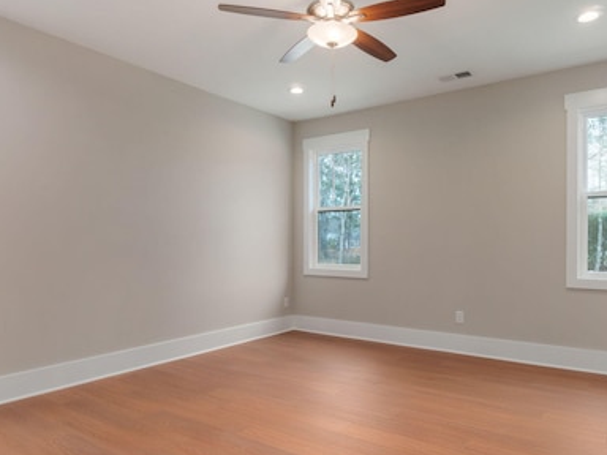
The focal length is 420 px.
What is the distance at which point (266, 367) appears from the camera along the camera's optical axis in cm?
397

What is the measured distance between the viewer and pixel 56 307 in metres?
3.54

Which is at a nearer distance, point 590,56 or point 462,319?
point 590,56

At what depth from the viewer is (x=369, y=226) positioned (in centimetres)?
517

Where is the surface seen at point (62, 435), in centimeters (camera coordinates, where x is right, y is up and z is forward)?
(-145, -127, 261)

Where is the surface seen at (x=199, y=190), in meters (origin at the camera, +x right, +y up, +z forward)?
(-1.09, 0.39, 4.68)

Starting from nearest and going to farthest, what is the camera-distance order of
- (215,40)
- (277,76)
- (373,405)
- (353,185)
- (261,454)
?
(261,454) < (373,405) < (215,40) < (277,76) < (353,185)

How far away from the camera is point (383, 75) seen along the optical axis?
421cm

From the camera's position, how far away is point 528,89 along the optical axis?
410 centimetres

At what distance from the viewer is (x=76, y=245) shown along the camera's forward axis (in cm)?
369

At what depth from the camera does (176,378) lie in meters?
3.70

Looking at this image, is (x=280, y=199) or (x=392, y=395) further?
(x=280, y=199)

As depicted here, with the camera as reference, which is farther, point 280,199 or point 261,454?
point 280,199

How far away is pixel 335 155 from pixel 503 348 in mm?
3125

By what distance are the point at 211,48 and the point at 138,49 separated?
25.1 inches

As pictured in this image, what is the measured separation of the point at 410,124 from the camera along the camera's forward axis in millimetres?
4897

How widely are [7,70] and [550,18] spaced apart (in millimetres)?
4016

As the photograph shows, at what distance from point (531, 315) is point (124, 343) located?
3.91 meters

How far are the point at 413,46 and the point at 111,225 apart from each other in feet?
10.0

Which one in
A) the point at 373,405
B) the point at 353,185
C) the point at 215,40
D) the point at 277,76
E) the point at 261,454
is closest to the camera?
the point at 261,454

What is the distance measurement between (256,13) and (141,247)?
2.49m

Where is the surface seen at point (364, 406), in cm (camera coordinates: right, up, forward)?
(45, -130, 293)

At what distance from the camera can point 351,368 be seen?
3.87 m
